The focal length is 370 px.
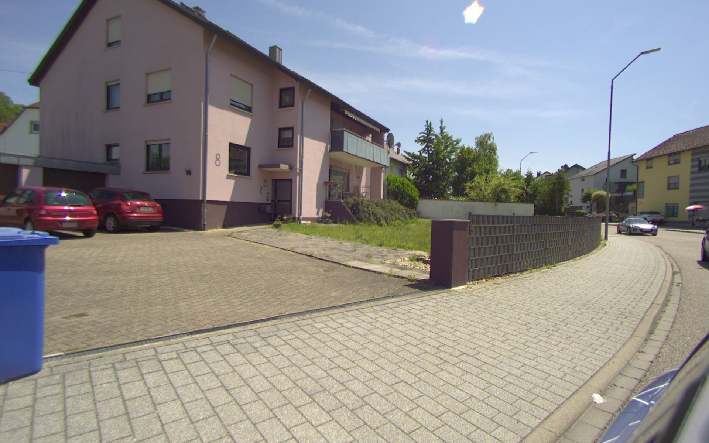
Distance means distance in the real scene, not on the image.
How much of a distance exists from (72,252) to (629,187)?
74381 millimetres

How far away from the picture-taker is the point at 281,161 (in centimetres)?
1805

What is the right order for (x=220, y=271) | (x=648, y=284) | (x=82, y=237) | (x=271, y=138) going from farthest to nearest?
(x=271, y=138)
(x=82, y=237)
(x=648, y=284)
(x=220, y=271)

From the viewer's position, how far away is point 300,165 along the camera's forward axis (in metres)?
17.9

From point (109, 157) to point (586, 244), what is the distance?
803 inches

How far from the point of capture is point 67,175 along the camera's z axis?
1527cm

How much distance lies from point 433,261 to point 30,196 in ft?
37.4

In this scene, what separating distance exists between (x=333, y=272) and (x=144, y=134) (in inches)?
516

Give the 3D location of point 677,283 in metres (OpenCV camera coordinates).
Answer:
(7.26, 1.42, 8.12)

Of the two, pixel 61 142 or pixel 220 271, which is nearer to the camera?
pixel 220 271

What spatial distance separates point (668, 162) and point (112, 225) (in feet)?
172

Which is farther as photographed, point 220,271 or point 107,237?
point 107,237

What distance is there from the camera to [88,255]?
8082 mm

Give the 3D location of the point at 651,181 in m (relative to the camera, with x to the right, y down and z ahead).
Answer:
(35.91, -4.07, 43.54)

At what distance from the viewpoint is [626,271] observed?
883 centimetres

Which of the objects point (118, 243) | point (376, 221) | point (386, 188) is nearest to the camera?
point (118, 243)

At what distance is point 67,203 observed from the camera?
413 inches

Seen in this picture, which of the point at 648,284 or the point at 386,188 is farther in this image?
the point at 386,188

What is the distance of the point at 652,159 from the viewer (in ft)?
143

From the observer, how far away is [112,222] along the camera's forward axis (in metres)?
12.6

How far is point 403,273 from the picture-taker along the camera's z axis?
721cm

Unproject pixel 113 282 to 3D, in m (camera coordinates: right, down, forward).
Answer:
(-3.74, 0.99, 5.80)

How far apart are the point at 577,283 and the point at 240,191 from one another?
44.0ft
